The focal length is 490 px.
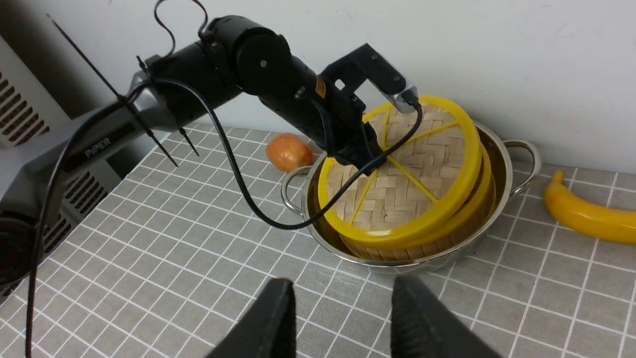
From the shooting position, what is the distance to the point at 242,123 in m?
0.967

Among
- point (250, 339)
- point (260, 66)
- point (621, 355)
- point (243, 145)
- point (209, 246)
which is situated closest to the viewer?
point (250, 339)

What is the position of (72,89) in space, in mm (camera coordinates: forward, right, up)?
(1245, -611, 222)

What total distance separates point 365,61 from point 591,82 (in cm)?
27.1

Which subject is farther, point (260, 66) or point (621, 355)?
point (621, 355)

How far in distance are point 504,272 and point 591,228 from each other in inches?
4.40

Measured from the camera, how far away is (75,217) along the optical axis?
3.614 ft

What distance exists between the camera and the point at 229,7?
755mm

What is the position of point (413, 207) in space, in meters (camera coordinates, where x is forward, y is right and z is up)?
(0.582, 0.112, -0.034)

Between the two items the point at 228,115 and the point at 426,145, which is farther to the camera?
the point at 228,115

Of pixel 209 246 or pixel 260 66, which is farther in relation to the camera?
pixel 209 246

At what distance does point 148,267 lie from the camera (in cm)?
78.5

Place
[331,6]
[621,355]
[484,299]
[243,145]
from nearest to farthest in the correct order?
[621,355], [484,299], [331,6], [243,145]

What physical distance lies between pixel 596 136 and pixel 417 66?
244 mm

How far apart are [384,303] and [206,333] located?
244 millimetres

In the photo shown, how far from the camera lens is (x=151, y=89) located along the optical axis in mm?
396

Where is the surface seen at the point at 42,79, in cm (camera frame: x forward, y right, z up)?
(128.3, -70.5, 25.5)

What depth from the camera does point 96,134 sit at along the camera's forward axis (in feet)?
1.309

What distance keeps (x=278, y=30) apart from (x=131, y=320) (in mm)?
478

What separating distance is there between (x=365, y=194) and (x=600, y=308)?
0.946 ft

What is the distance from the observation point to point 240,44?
40.8cm

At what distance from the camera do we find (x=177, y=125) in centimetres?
41.4

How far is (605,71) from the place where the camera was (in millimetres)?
560
